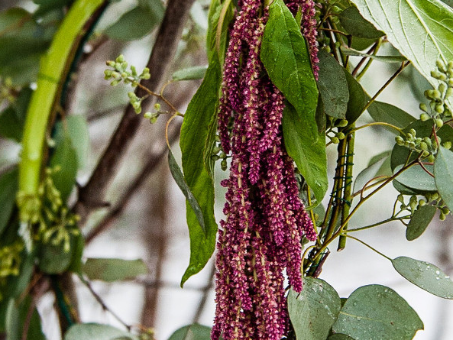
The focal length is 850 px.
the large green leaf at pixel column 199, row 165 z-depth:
15.5in
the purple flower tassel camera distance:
14.8in
